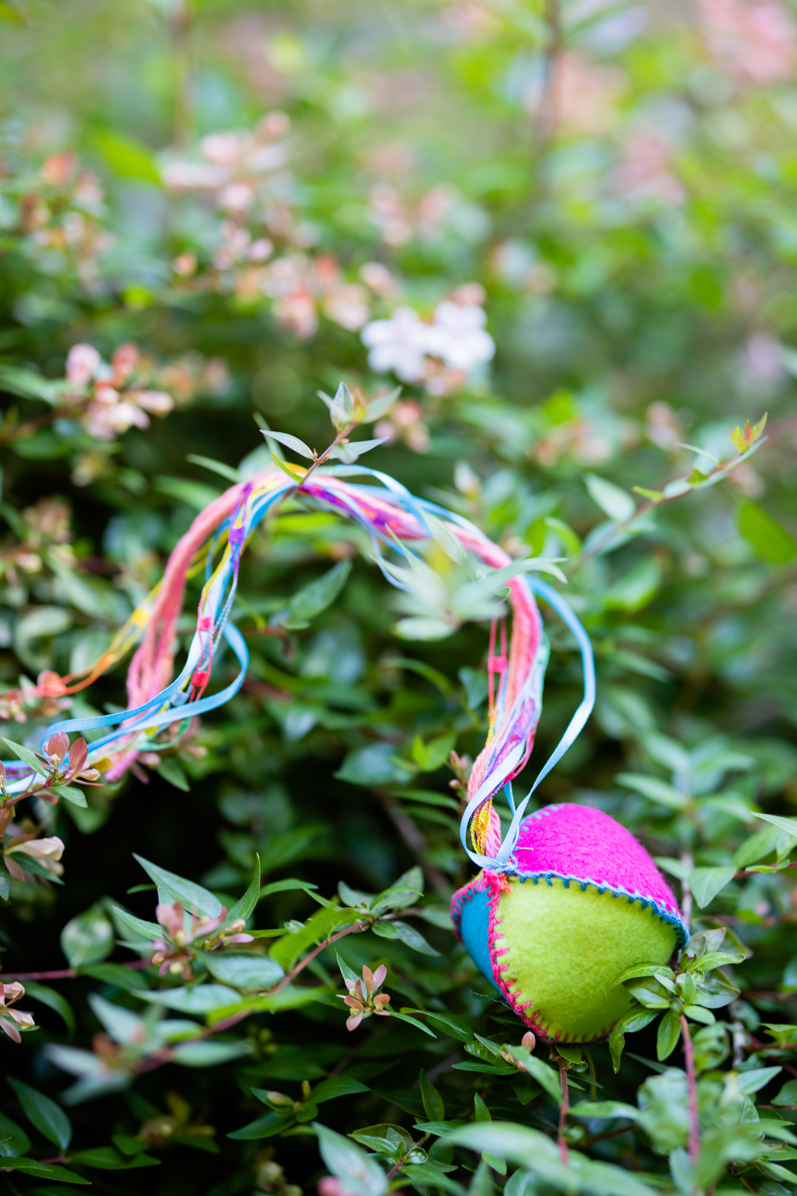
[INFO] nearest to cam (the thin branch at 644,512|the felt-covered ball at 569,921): felt-covered ball
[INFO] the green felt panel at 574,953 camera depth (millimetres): 317
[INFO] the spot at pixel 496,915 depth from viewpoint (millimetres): 319
